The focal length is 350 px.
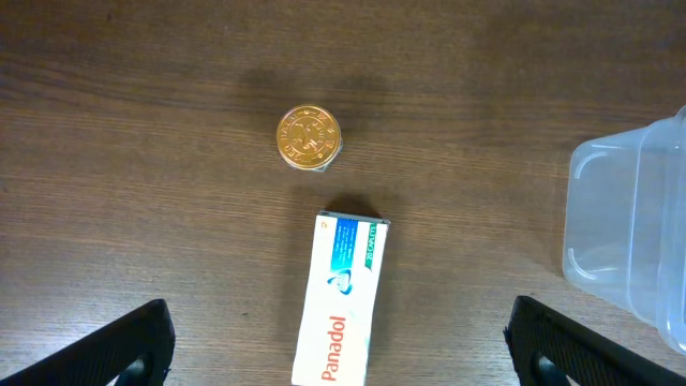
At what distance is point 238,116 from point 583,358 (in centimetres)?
25.0

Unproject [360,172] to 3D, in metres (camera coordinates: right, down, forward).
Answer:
(0.012, -0.017, 0.265)

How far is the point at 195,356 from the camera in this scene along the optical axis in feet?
0.861

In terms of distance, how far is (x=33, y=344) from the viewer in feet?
0.849

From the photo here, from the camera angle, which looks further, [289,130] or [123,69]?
[123,69]

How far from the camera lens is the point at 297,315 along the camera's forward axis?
0.868 feet

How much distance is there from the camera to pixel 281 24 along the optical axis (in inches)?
10.35

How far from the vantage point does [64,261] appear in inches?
10.19

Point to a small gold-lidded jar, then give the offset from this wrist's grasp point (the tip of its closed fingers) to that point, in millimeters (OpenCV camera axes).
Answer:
(311, 136), offset (-19, -69, 118)

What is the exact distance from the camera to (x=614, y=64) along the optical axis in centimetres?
27.1

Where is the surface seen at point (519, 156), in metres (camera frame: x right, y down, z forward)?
(0.135, -0.030, 0.269)

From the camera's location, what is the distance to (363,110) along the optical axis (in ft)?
0.869

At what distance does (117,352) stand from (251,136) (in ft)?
0.677

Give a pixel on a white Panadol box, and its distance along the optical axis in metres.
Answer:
(343,306), 0.231 metres

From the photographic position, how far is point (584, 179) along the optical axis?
258 millimetres

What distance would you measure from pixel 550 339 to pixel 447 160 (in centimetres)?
20.2

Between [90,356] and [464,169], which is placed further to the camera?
[464,169]

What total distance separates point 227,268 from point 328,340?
3.67 inches
